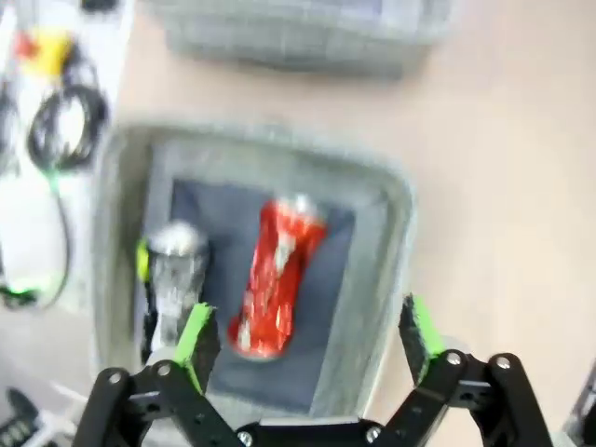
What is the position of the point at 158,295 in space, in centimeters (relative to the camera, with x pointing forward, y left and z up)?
(26.7, 11.8, -5.4)

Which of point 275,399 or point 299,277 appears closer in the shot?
point 299,277

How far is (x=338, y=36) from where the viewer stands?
7.24 inches

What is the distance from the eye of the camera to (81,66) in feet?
1.356

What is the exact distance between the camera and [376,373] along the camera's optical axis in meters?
0.216

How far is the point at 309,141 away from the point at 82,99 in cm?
42.3

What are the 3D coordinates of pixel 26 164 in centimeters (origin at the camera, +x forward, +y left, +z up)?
(42.7, 44.9, 11.0)

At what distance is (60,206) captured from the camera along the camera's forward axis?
1.443 feet

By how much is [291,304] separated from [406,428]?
20.6 cm

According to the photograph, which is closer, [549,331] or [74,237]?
[549,331]

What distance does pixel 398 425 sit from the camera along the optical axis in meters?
0.071

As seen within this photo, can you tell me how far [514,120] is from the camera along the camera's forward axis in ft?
0.862

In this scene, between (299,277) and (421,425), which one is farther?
(299,277)

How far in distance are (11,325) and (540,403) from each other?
1.045 meters

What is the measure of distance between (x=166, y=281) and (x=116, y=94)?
0.635ft

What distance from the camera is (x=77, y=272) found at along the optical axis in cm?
47.2

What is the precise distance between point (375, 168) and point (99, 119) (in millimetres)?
418

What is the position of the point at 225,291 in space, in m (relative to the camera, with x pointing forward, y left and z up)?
(0.300, 0.066, -0.055)

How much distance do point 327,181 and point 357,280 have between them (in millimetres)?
86

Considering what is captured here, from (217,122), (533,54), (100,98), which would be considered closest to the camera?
(217,122)

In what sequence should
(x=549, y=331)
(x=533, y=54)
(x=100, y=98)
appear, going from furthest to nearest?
(x=100, y=98), (x=549, y=331), (x=533, y=54)

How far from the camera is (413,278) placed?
11.46 inches

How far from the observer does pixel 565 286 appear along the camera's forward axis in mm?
276
